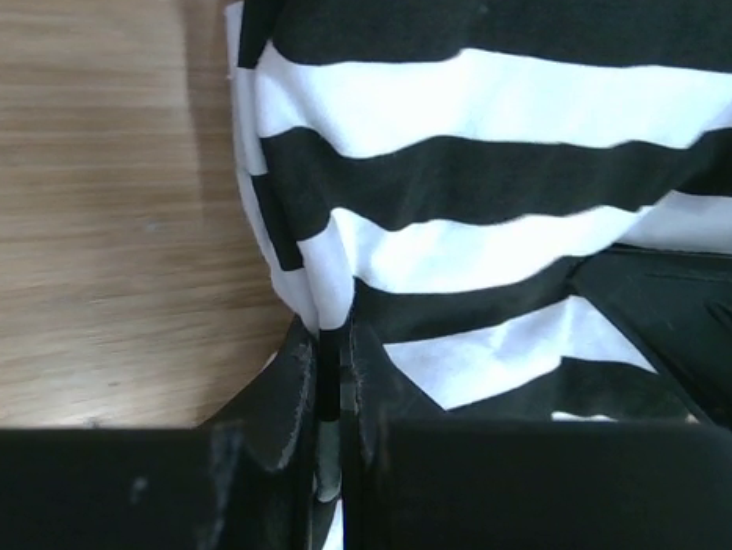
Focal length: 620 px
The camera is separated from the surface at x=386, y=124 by 4.6 in.
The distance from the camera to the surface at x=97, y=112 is 4.2 in.
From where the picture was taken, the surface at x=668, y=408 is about 7.9 in away.
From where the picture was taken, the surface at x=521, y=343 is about 6.8 in away.
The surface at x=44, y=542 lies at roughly 1.2 in from the camera.
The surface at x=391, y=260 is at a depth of 5.4 in.
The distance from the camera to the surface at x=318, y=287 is 5.1 in.
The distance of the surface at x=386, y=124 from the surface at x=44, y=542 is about 3.9 in.
